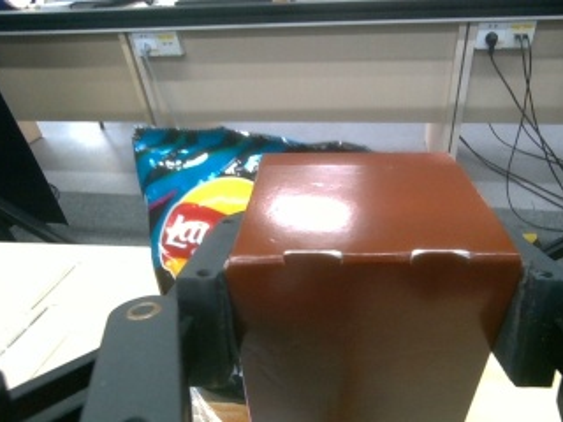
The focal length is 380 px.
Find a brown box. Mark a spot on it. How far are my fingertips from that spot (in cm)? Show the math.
Where the fingertips would meet: pixel (351, 234), depth ≈ 11.2 cm
Brown box: pixel (375, 264), depth ≈ 6.8 cm
Forward = object depth - fingertip depth = 6.8 - 11.2 = -4.4 cm
Right of the fingertips ≈ 0.1 cm
Down from the fingertips ≈ 0.3 cm
Straight-line distance = √(forward² + right² + down²) = √((-4.4)² + 0.1² + 0.3²) = 4.4 cm
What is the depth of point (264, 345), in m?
0.079
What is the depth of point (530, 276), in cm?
7.0
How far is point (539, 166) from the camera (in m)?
1.780
